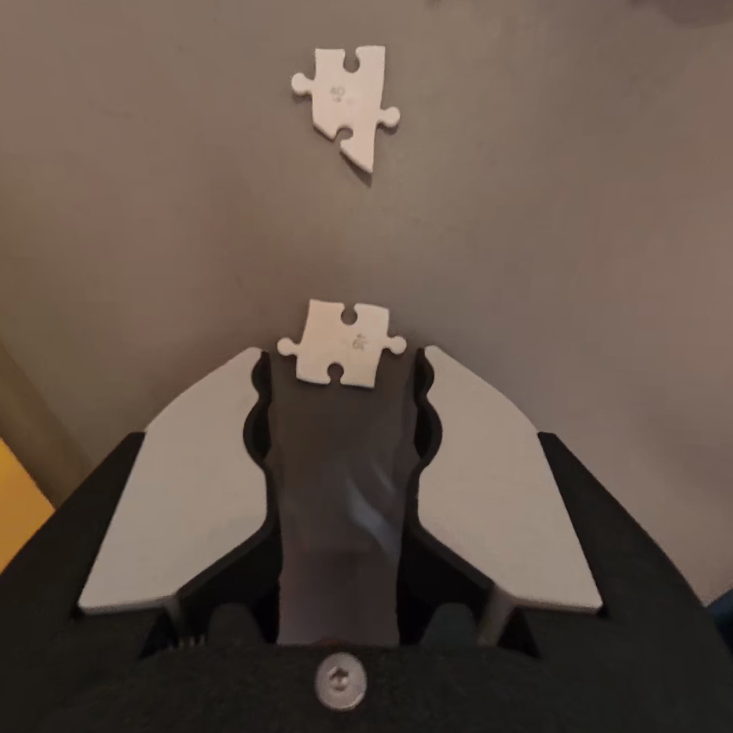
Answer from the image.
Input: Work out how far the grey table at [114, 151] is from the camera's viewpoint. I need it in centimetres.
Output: Roughly 14.2 centimetres
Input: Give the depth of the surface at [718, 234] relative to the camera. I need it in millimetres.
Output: Roughly 152 millimetres
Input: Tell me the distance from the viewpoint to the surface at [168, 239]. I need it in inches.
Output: Roughly 5.6 inches
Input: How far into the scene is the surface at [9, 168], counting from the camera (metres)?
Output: Roughly 0.140 metres
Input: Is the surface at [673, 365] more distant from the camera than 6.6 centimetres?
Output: Yep
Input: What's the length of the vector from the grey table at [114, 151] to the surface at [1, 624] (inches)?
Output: Roughly 5.6 inches
